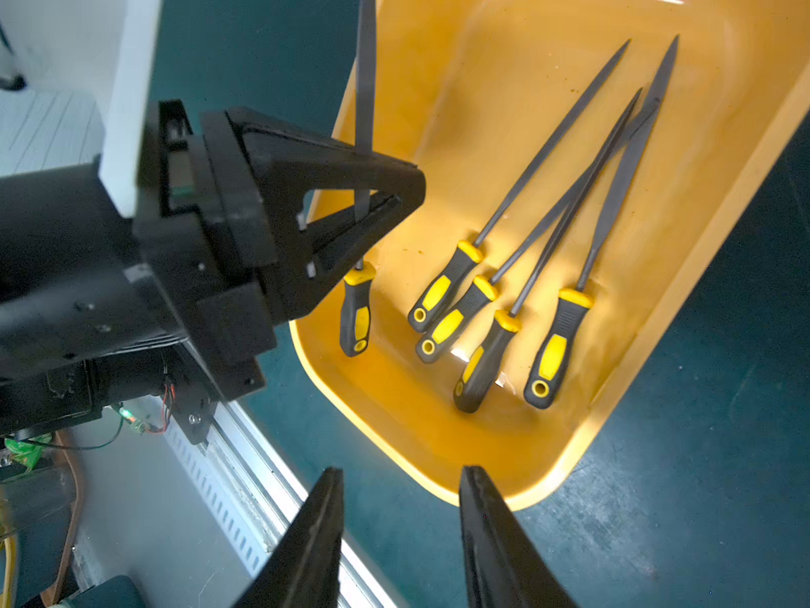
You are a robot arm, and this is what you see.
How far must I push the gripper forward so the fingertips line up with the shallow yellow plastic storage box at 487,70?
17.6 cm
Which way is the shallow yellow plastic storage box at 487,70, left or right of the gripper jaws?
right
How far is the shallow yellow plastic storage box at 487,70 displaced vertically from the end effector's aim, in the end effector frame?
11.2 cm up
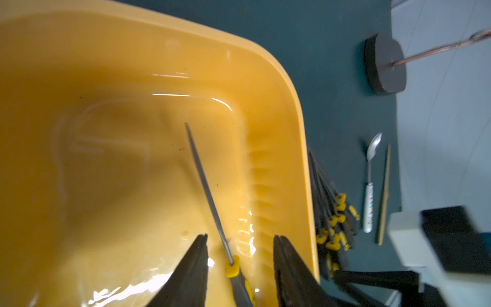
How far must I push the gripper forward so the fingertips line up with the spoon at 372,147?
23.8 cm
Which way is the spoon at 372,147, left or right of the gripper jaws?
right
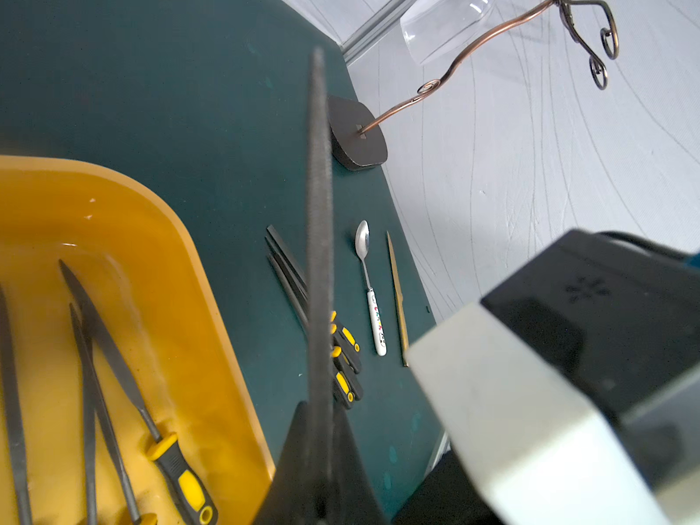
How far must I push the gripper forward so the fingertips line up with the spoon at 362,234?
32.7 cm
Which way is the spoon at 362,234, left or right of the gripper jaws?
right
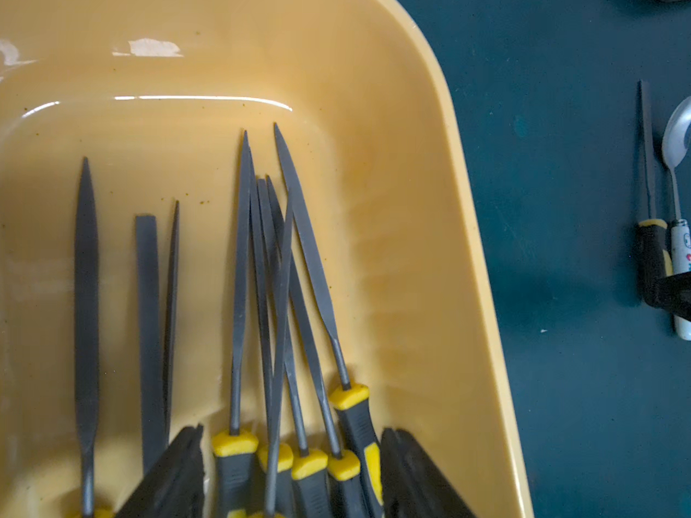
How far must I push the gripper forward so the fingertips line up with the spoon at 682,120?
23.4 cm
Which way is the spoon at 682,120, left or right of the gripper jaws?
right
